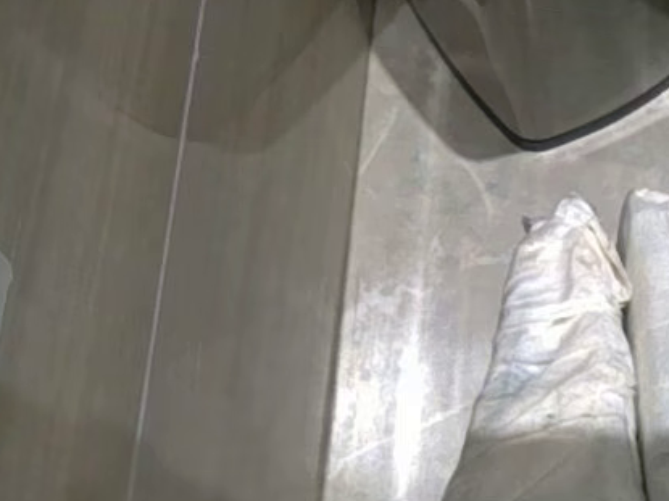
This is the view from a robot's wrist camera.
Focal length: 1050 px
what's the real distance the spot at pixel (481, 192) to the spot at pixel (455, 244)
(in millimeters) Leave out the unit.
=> 43
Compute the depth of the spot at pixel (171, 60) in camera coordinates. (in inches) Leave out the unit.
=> 18.3
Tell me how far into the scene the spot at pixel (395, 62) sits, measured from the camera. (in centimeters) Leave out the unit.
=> 79.6
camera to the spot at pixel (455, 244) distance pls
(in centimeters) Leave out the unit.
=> 74.5
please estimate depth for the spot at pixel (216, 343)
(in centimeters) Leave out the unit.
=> 52.7
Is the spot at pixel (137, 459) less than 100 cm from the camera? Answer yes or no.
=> Yes.
